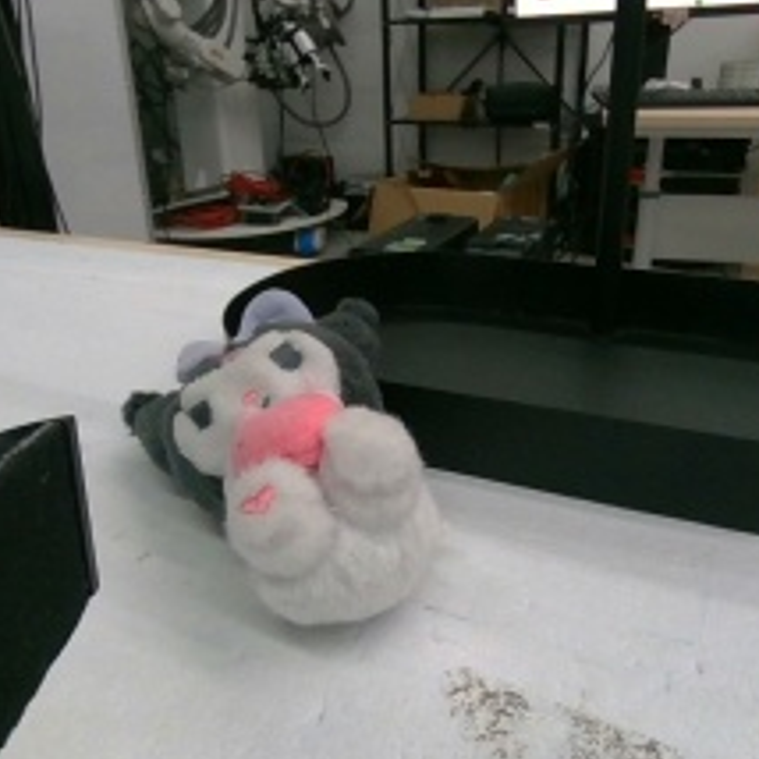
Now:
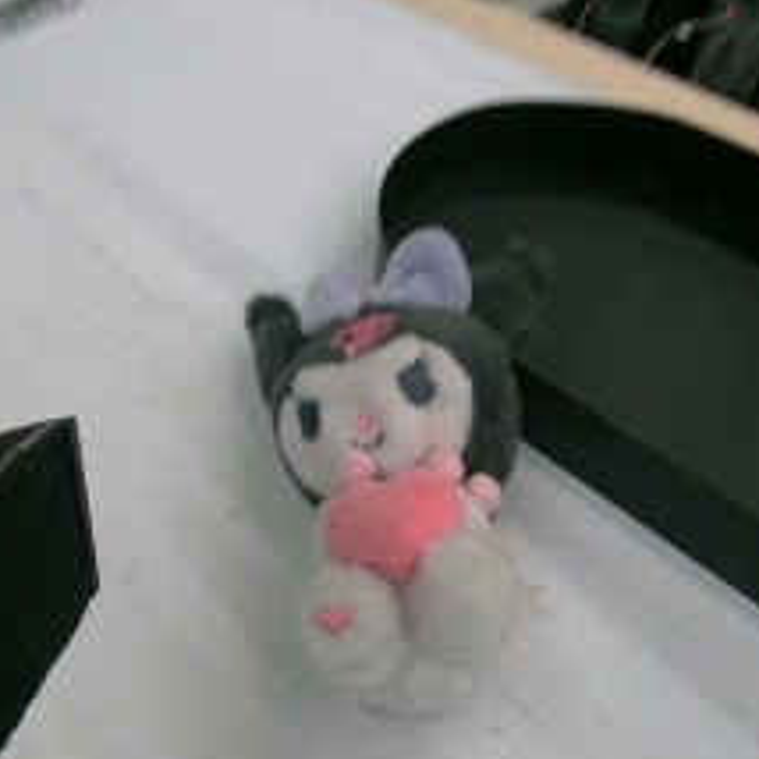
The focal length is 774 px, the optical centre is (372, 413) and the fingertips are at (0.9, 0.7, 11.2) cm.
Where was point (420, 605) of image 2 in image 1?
[332, 468]
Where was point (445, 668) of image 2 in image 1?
[371, 539]
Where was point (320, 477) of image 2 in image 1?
[220, 451]
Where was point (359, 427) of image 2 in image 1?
[246, 401]
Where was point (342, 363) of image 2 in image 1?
[220, 366]
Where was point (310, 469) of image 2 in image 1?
[209, 451]
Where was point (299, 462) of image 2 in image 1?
[197, 452]
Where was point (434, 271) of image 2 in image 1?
[281, 313]
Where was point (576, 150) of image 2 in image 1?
[372, 293]
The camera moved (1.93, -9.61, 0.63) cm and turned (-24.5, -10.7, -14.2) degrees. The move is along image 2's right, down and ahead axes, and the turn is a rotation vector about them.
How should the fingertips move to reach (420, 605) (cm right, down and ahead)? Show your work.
Match in image 1: (332, 468)
Lens distortion: small
With the camera's turn undone = (332, 468) rotated by (24.5, 10.7, 14.2) degrees = (511, 133)
Shift in y = 133 - 605 = -472 px
Pixels from centre = 133 - 413 = -280 px
Depth = (focal length * move down - pixels from centre * move ahead) / shift = (774 * (-9.61) - (-280) * 0.63) / (-472) = (-7438.14 - (-176.4)) / (-472) = -7261.74 / (-472) = 15.4 cm
Right of the camera = (x - centre x) * depth / focal length = (420 - 372) * 15.4 / 774 = 1.0 cm
Down from the camera = (y - centre y) * depth / focal length = (605 - 413) * 15.4 / 774 = 3.8 cm
From the fingertips = (right, down, depth) - fingertips = (1.0, 3.8, 15.4) - (0.9, 0.7, 11.2) = (0.1, 3.1, 4.2) cm
Would the fingertips close on that exact spot? no
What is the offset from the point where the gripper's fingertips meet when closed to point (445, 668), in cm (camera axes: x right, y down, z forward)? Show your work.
Match in image 1: (371, 539)
Lens distortion: small
With the camera's turn undone = (371, 539) rotated by (24.5, 10.7, 14.2) degrees = (530, 218)
Shift in y = 218 - 668 = -450 px
Pixels from centre = 218 - 413 = -195 px
Depth = (focal length * move down - pixels from centre * move ahead) / shift = (774 * (-9.61) - (-195) * 0.63) / (-450) = (-7438.14 - (-122.85)) / (-450) = -7315.29 / (-450) = 16.3 cm
Right of the camera = (x - centre x) * depth / focal length = (445 - 372) * 16.3 / 774 = 1.5 cm
Down from the camera = (y - centre y) * depth / focal length = (668 - 413) * 16.3 / 774 = 5.4 cm
From the fingertips = (right, down, depth) - fingertips = (1.5, 5.4, 16.3) - (0.9, 0.7, 11.2) = (0.6, 4.7, 5.1) cm
Would the fingertips close on that exact spot? no
